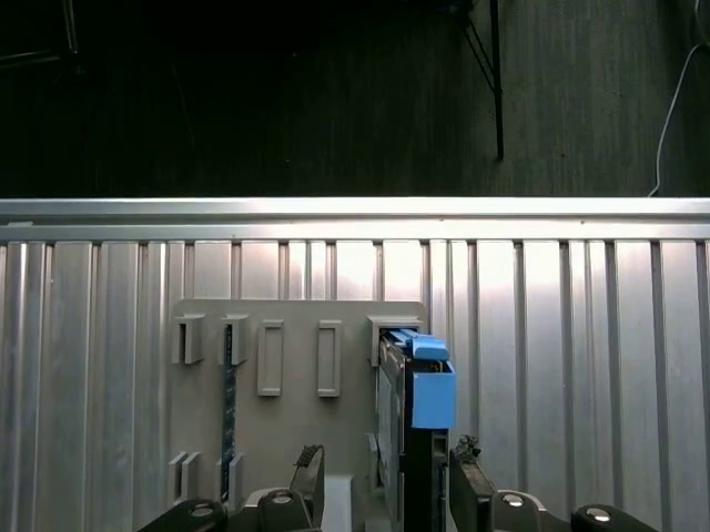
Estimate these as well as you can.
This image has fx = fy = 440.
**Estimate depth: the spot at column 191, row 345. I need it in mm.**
335 millimeters

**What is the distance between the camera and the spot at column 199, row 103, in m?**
1.234 meters

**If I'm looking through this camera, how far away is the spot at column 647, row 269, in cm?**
37.3 centimeters

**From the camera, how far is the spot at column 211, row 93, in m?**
1.234 meters

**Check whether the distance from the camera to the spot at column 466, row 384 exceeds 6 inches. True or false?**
True

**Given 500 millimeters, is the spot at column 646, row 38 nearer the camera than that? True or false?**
False

